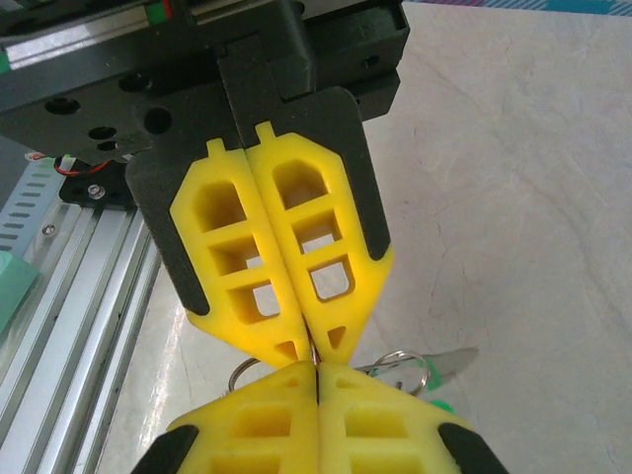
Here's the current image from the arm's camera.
Is pixel column 354, row 400 nearer to the camera than pixel column 549, row 35, or the other way round? pixel column 354, row 400
Could you figure out which of pixel column 621, row 224 and pixel column 327, row 122 is farther away? pixel column 621, row 224
Checking: how far is pixel column 98, row 190 from my camera right now in centimetres? Just the number. 33.4
Find the depth of pixel column 104, row 217. Report lengths in centimetres. Just the number. 33.8
What is the Euclidean distance between pixel column 354, row 400 and pixel column 327, row 122 in centimetres? Just the number. 5.7
Camera distance of pixel column 404, row 283 in centimetres? Just the number. 31.1
